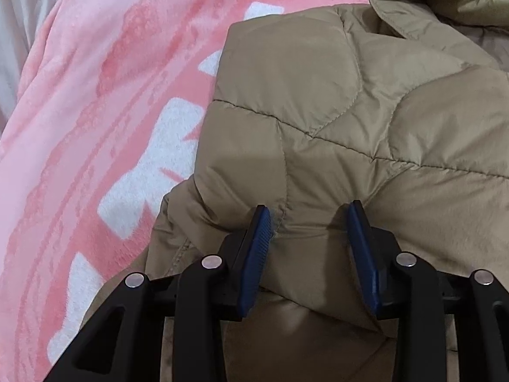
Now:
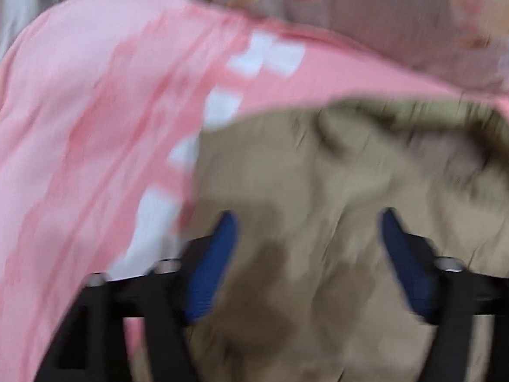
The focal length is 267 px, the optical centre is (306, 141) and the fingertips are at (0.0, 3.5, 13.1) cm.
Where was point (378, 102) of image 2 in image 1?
out of view
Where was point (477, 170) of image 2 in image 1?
out of view
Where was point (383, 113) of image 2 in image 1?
out of view
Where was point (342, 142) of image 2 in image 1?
[396, 23]
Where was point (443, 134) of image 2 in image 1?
out of view
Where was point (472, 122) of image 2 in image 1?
out of view
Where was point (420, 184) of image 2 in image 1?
[500, 75]
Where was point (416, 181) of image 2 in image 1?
[494, 73]
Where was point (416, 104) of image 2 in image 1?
out of view
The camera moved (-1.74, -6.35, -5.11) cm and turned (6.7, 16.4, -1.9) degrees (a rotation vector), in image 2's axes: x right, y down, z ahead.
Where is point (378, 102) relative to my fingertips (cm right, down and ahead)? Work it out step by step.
Same point in image 1: out of view, so can't triangulate
Estimated depth ≈ 25.4 cm
Right of the camera ≈ 7.0 cm
Down from the camera ≈ -3.8 cm
From the fingertips = (right, down, depth) - fingertips = (7.0, -3.8, 25.4) - (0.0, 3.5, 13.1) = (7.0, -7.3, 12.3) cm
Would the fingertips close on that exact spot? no
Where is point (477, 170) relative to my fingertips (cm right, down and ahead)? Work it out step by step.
Same point in image 1: out of view, so can't triangulate
Estimated depth ≈ 27.6 cm
Right of the camera ≈ 20.7 cm
Down from the camera ≈ 3.5 cm
From the fingertips = (right, down, depth) - fingertips = (20.7, 3.5, 27.6) - (0.0, 3.5, 13.1) = (20.7, 0.0, 14.5) cm
Would the fingertips close on that exact spot? no
